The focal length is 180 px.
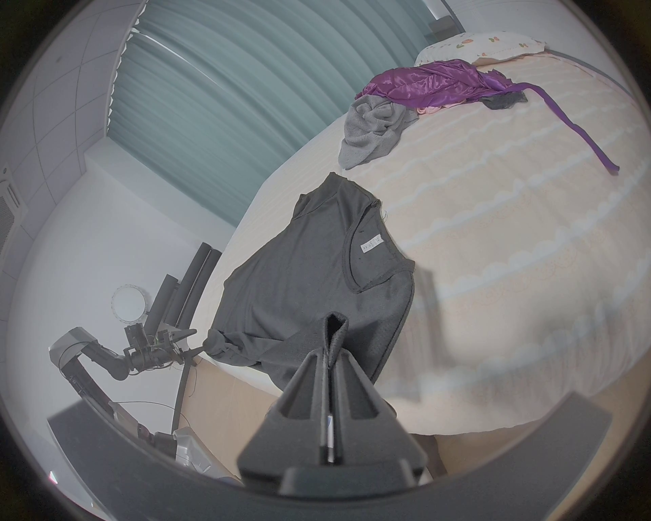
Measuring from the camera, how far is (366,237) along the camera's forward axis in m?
0.245

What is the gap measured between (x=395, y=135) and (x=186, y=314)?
249.5cm

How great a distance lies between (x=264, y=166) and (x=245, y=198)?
1.987ft

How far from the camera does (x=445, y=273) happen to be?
6.00 inches

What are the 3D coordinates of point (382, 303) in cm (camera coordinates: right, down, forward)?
(5.6, 4.3, 16.4)

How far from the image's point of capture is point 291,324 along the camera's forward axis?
0.256 metres

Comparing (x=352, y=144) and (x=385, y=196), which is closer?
(x=385, y=196)

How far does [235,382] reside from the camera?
1.065 meters

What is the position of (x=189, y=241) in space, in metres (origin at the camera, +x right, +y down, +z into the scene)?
(-1.852, -0.247, 2.026)

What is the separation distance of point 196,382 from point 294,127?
285.8cm

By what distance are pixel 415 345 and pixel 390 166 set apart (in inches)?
12.26

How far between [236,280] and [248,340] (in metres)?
0.297

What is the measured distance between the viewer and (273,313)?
11.90 inches

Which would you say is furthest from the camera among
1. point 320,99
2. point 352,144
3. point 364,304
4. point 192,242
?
point 192,242

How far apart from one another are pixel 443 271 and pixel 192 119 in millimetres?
2318

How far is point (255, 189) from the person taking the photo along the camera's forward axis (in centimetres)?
199.0

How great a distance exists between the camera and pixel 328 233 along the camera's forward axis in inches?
12.52

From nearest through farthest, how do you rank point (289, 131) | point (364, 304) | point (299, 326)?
point (364, 304) → point (299, 326) → point (289, 131)

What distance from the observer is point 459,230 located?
0.530 ft

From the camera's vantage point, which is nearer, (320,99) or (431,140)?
(431,140)

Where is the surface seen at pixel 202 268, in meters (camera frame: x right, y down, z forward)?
(-1.631, 0.116, 2.049)

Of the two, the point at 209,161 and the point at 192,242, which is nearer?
the point at 209,161

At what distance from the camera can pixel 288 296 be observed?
0.994 feet
